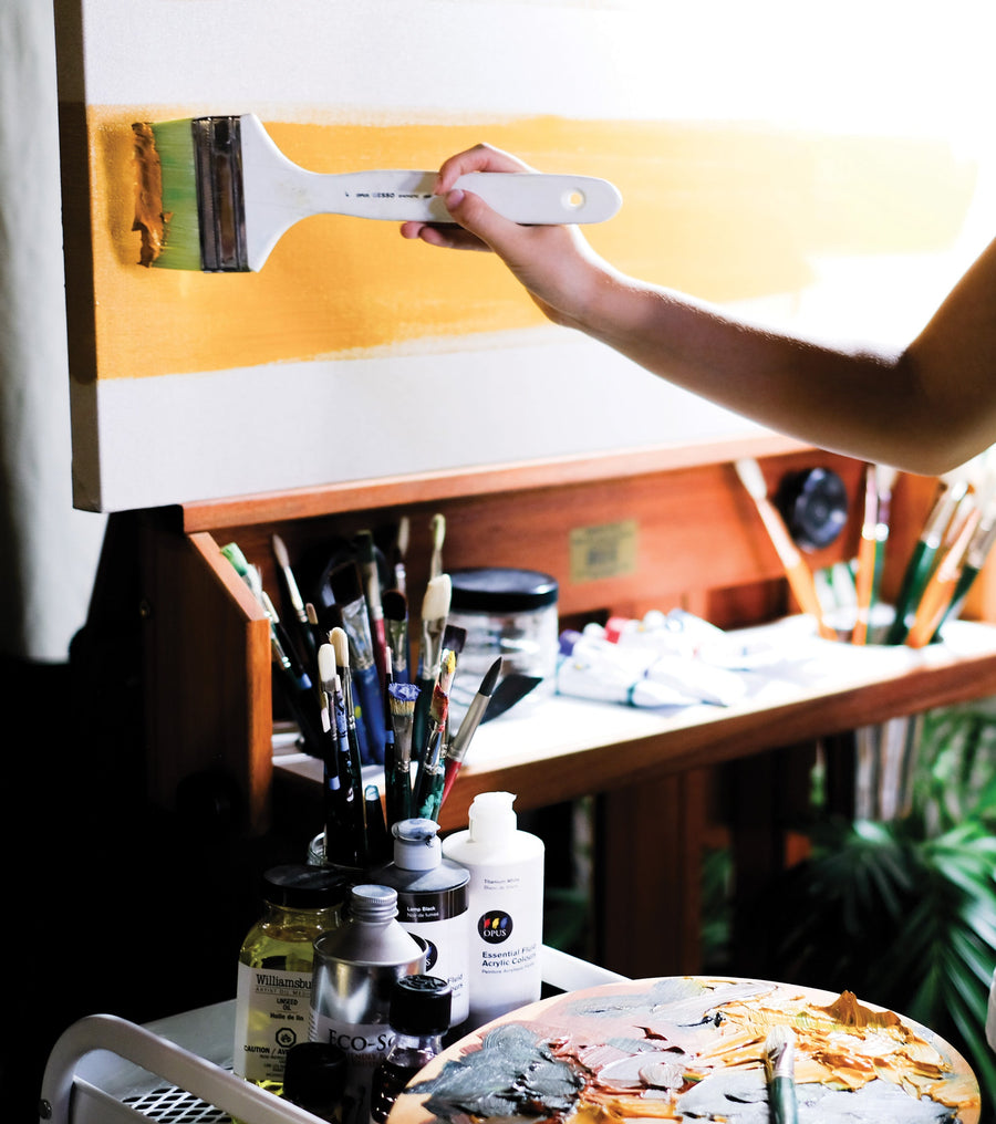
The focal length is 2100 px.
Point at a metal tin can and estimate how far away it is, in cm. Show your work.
Position in the image: (362, 981)
Edge pixels: (346, 1094), (377, 887)
Size in the image = √((377 − 346)² + (1094 − 887)²) = 209 px
Physical size ≈ 13.5 cm
Depth = focal length × physical size ÷ size in the image = 2100 × 13.5 ÷ 209 = 135.6 cm
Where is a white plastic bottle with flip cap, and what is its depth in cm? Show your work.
Position in the image: (501, 907)
Edge pixels: (495, 792), (504, 1012)
Size in the image = √((504 − 495)² + (1012 − 792)²) = 220 px
Physical size ≈ 15.5 cm
Depth = focal length × physical size ÷ size in the image = 2100 × 15.5 ÷ 220 = 148.0 cm
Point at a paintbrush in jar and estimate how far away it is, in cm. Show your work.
Position in the image: (431, 652)
Edge pixels: (417, 758), (442, 573)
Size in the image = √((442 − 417)² + (758 − 573)²) = 187 px
Physical size ≈ 13.5 cm
Depth = focal length × physical size ÷ size in the image = 2100 × 13.5 ÷ 187 = 151.6 cm
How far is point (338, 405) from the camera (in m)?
1.73
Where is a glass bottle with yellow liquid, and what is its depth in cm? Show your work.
Position in the image: (281, 967)
Edge pixels: (252, 1079), (308, 865)
Size in the image = √((308 − 252)² + (1079 − 865)²) = 221 px
Physical size ≈ 15.1 cm
Depth = focal length × physical size ÷ size in the image = 2100 × 15.1 ÷ 221 = 143.5 cm
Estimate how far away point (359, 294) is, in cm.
171.6
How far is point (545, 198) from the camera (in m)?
1.55
